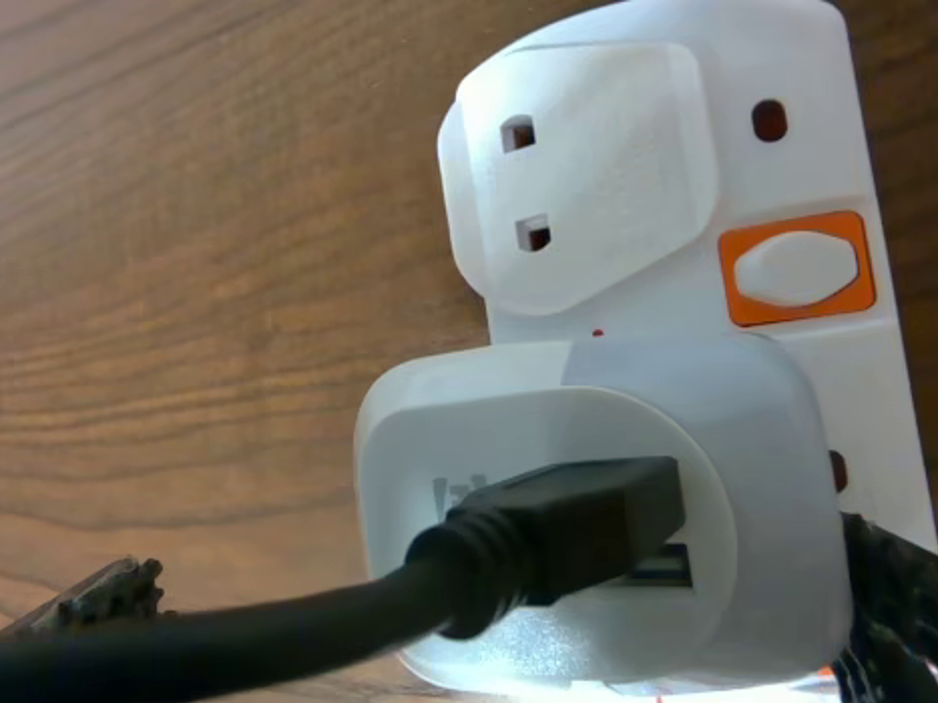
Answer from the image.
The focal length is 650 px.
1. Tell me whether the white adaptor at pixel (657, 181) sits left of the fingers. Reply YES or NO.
NO
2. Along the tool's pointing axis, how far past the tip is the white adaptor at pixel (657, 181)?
0.035 m
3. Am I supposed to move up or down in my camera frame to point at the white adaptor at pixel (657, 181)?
up
